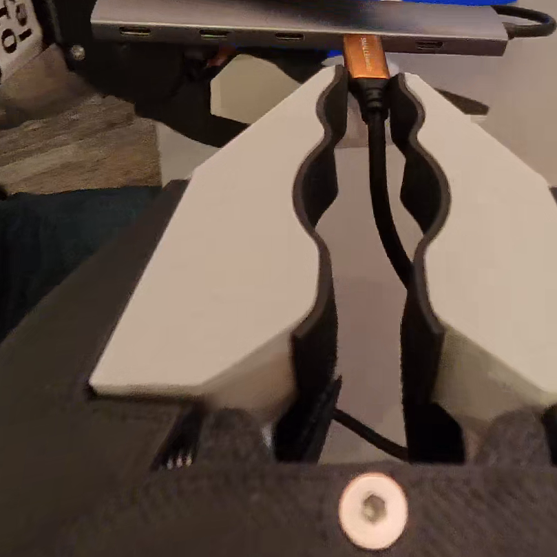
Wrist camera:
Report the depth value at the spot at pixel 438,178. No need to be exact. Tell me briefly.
I'd say 9 cm.

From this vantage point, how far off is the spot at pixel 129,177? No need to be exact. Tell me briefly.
147 cm.

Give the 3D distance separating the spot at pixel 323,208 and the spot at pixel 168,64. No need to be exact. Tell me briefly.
Close to 10 cm.

